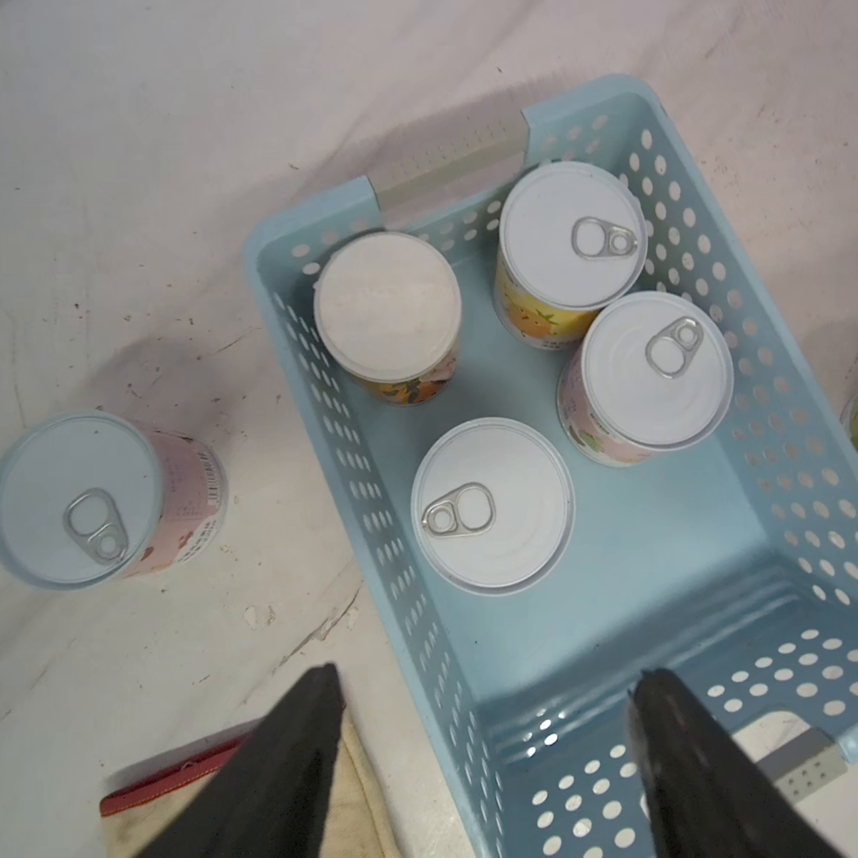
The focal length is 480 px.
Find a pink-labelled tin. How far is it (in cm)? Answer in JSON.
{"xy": [107, 498], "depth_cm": 21.5}
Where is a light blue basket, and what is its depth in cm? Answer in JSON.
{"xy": [736, 570], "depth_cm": 28.3}
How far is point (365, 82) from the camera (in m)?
0.319
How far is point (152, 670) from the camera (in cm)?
25.9
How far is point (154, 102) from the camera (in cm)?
30.9
